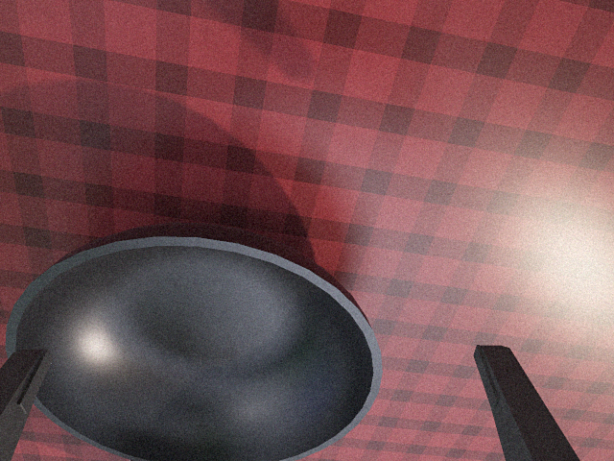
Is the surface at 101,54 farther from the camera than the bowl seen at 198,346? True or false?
False

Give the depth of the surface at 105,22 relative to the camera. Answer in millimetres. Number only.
126

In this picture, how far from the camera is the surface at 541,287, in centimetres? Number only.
18.4

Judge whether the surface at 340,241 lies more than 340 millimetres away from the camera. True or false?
False

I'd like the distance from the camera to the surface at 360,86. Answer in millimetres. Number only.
137

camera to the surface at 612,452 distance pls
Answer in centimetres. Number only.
25.6

